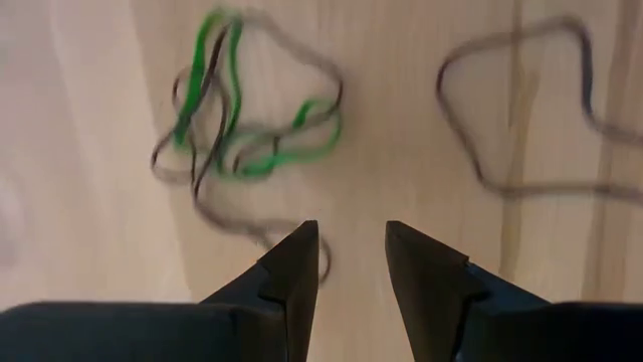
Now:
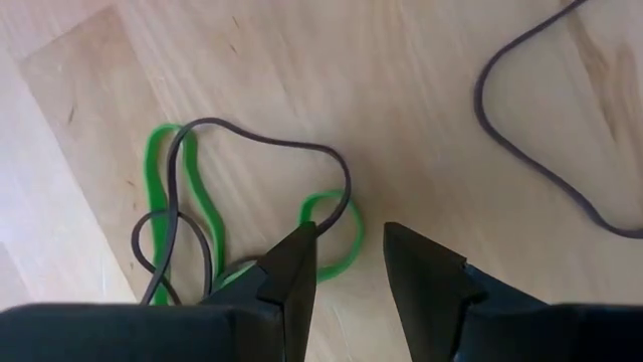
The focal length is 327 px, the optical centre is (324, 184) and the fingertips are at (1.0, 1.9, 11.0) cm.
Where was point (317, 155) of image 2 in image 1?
[324, 72]
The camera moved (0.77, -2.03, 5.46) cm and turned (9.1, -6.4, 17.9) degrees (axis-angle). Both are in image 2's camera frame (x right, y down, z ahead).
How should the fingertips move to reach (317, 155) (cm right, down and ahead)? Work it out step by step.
Match in image 1: (324, 72)
Lens distortion: small
Without the rotation = (324, 72) rotated by (-9.1, 6.4, -17.9) degrees = (334, 126)
Disparity in y = 126 - 155 = -29 px
Pixels from centre = 126 - 184 = -58 px
Depth = (focal length * move down - pixels from centre * move ahead) / disparity = (327 * (-2.03) - (-58) * 5.46) / (-29) = (-663.81 - (-316.68)) / (-29) = -347.13 / (-29) = 12.0 cm
Right of the camera = (x - centre x) * depth / focal length = (317 - 324) * 12.0 / 327 = -0.3 cm
Down from the camera = (y - centre y) * depth / focal length = (155 - 184) * 12.0 / 327 = -1.1 cm
Offset = (right, down, depth) - fingertips = (-0.3, -1.1, 12.0) - (1.0, 1.9, 11.0) = (-1.3, -3.0, 1.0) cm
Is that point where the fingertips would close? no
